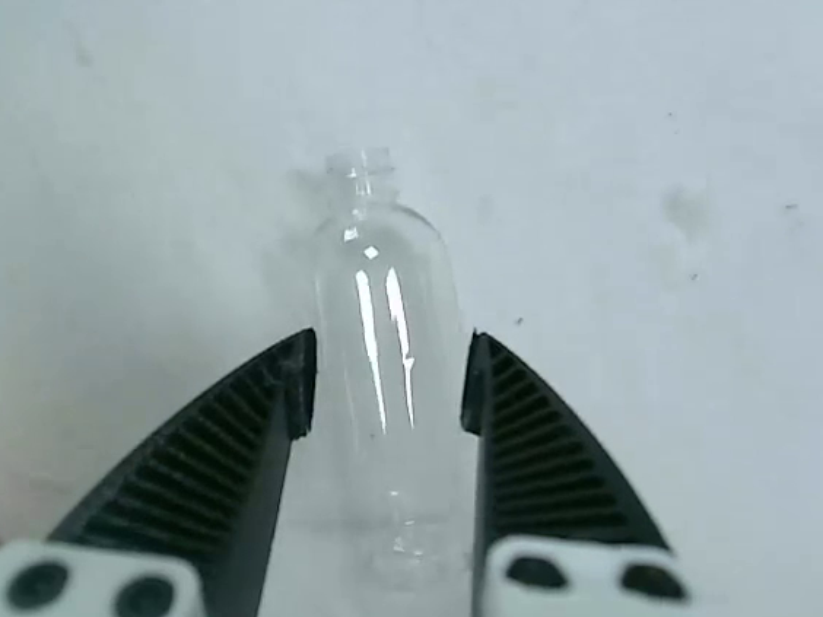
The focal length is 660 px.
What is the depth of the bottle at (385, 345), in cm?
20.2
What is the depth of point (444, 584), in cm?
19.8
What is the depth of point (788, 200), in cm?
18.3
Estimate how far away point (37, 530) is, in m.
0.223
